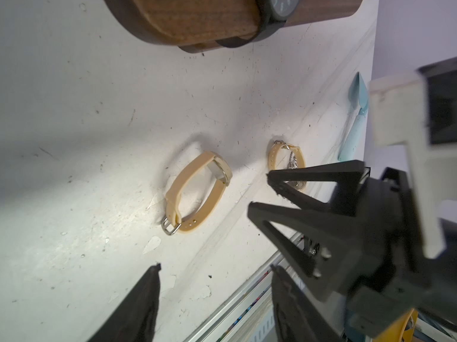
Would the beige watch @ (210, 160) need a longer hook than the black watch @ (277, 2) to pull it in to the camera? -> yes
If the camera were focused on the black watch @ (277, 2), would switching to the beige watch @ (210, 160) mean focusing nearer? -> no
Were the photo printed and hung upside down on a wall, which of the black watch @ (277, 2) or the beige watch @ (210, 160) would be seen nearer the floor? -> the black watch
